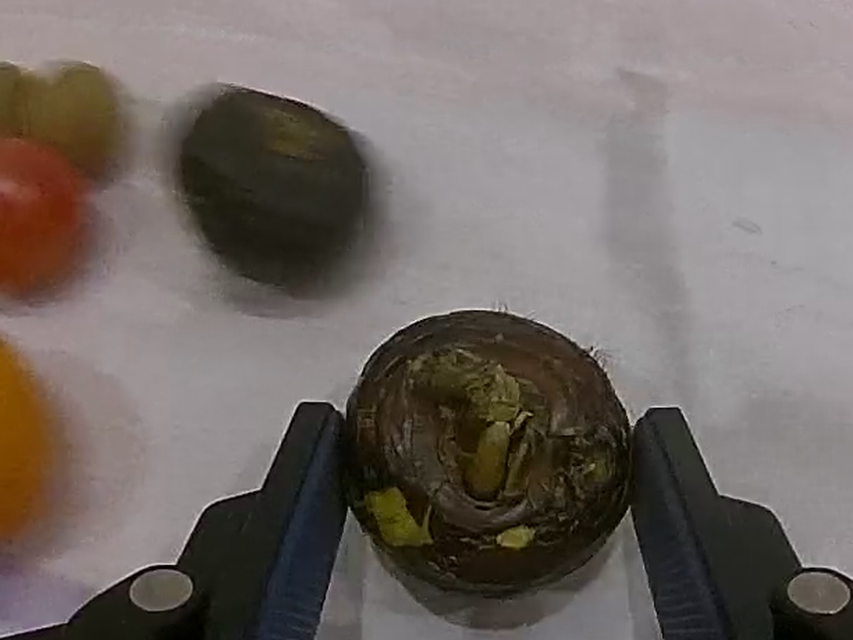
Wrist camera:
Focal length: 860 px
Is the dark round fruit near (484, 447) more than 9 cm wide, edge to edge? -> nope
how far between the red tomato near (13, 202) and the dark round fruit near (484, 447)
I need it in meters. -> approximately 0.102 m
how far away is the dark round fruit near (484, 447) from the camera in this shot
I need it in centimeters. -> approximately 10.5 cm
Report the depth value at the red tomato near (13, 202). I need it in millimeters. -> approximately 144 mm
